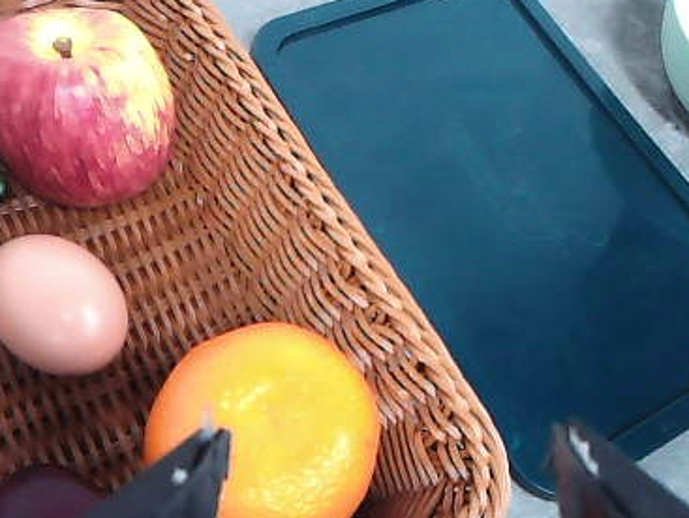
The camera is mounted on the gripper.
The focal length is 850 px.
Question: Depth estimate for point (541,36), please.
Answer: Approximately 46.2 cm

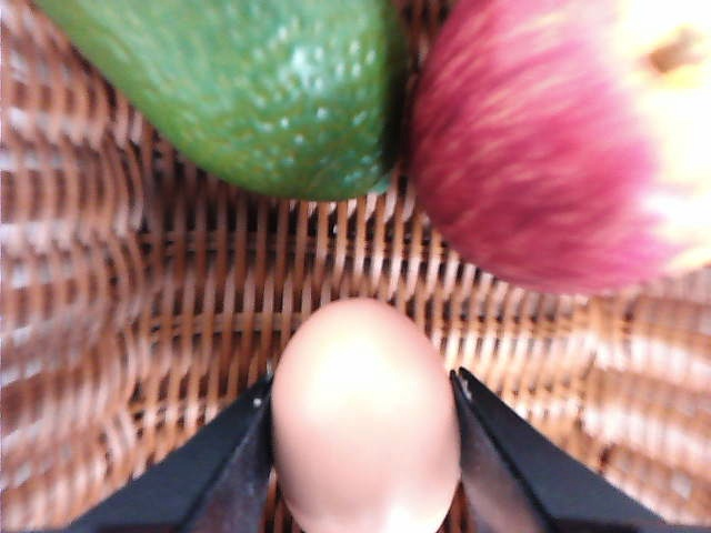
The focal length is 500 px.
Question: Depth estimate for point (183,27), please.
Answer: Approximately 7.7 cm

